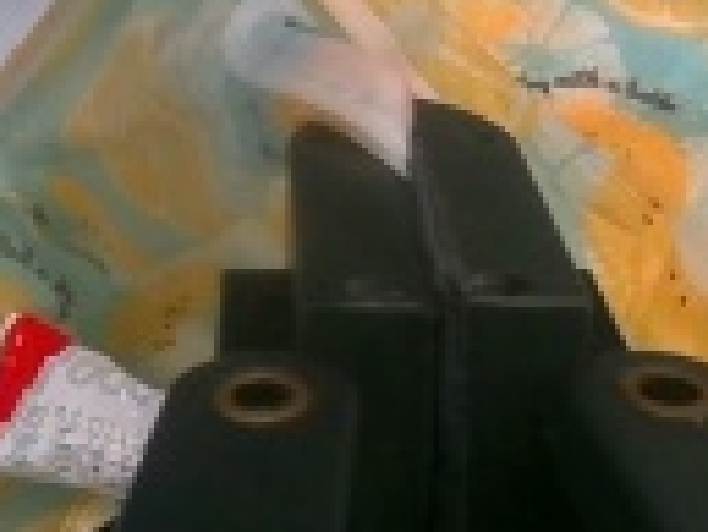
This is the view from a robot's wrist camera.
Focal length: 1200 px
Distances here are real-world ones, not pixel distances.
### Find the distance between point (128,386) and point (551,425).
5.6 inches

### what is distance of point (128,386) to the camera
8.3 inches

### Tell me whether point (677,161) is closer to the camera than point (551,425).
no

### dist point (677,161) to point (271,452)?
9.0 inches

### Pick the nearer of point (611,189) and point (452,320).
point (452,320)

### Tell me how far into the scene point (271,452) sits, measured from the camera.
2.6 inches

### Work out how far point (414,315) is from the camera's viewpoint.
3.2 inches

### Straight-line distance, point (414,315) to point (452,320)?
0.1 inches

